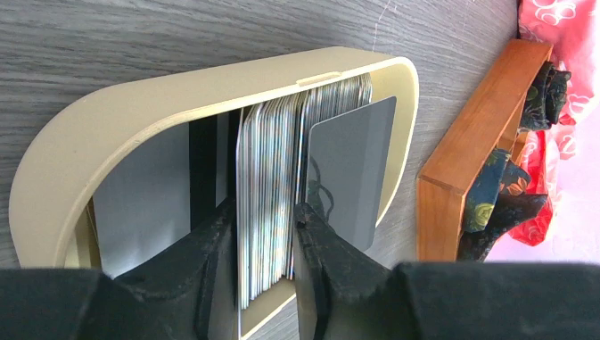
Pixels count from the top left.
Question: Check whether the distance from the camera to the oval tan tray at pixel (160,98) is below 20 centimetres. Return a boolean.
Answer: true

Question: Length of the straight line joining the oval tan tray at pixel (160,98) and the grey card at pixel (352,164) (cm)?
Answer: About 9.2 centimetres apart.

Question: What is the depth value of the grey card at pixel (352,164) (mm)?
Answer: Looks like 168 millimetres.

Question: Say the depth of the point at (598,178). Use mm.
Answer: 667 millimetres, roughly.

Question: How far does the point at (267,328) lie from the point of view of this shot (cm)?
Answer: It's about 26.5 centimetres away.

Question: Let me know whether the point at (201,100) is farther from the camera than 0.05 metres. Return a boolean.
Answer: true

